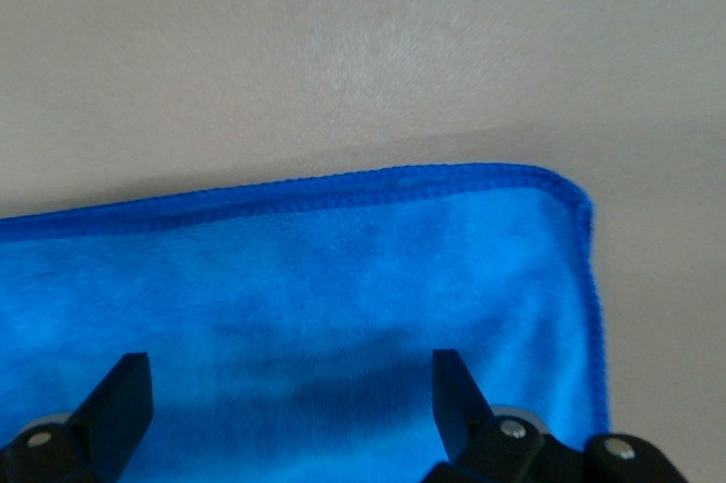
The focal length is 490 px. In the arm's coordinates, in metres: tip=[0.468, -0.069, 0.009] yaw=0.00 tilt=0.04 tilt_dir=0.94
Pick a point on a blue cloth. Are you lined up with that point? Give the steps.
Blue cloth: at (297, 309)
Where the gripper would land: (292, 360)
Gap right in the image ≈ 0.002 m
Gap up in the image ≈ 0.017 m
Image right, in the arm's axes = (cos(yaw), sin(yaw)) = (cos(0.00), sin(0.00)) = (1.000, 0.000)
Image up, in the arm's axes = (-sin(yaw), cos(yaw)) = (0.000, 1.000)
Move = gap right × image right + gap up × image up = 0.002 × (1.000, 0.000) + 0.017 × (0.000, 1.000) = (0.002, 0.017) m
Goal = tip + move = (0.468, -0.069) + (0.002, 0.017) = (0.470, -0.052) m
Length of the move = √(0.002² + 0.017²) = 0.017 m
Lined up (within 0.02 m)? 0.017 < 0.02, so yes
